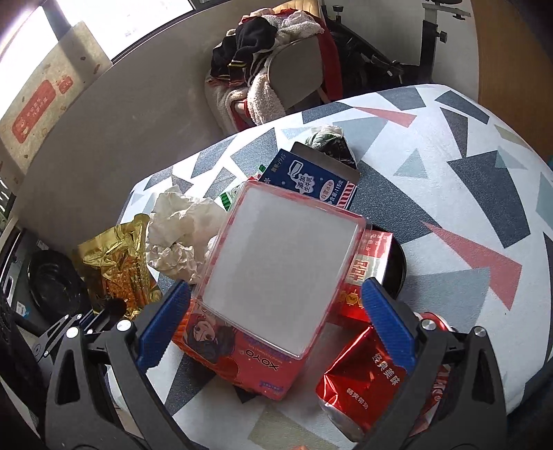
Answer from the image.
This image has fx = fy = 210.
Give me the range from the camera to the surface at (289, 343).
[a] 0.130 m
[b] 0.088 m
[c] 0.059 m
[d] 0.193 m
[a] 0.130 m
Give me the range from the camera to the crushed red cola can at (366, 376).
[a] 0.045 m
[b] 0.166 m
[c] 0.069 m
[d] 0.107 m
[d] 0.107 m
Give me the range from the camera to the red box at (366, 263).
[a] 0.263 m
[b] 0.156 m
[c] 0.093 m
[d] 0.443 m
[b] 0.156 m
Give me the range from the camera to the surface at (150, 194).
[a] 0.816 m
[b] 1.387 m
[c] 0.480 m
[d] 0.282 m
[c] 0.480 m
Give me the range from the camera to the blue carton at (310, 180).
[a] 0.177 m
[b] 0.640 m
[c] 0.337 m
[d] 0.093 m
[a] 0.177 m
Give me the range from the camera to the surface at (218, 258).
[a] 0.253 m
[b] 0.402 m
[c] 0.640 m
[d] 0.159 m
[d] 0.159 m
